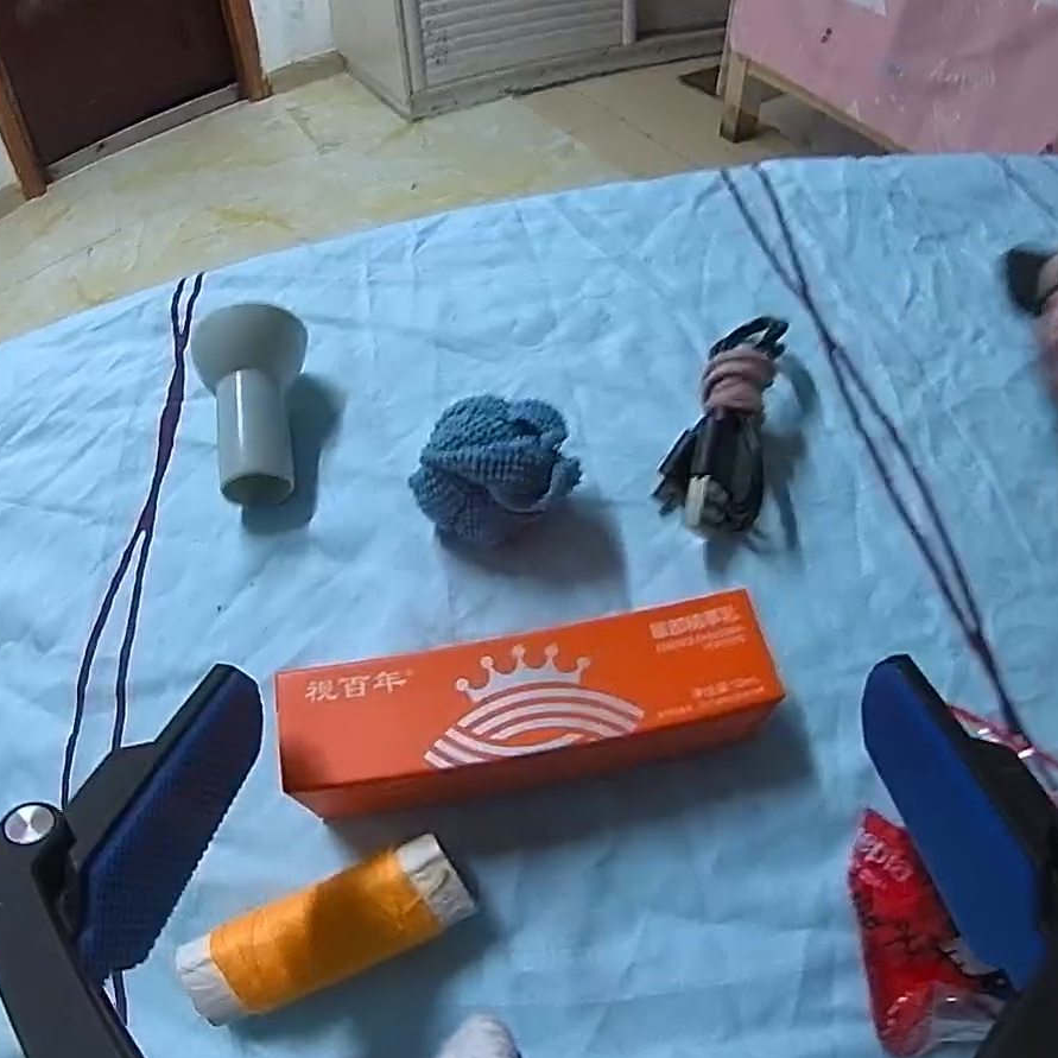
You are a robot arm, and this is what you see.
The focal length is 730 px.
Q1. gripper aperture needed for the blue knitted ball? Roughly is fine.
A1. Best guess: 37 millimetres.

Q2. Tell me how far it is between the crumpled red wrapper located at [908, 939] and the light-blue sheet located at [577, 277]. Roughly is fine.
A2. Roughly 204 millimetres.

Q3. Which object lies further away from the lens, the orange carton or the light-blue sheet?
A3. The light-blue sheet is more distant.

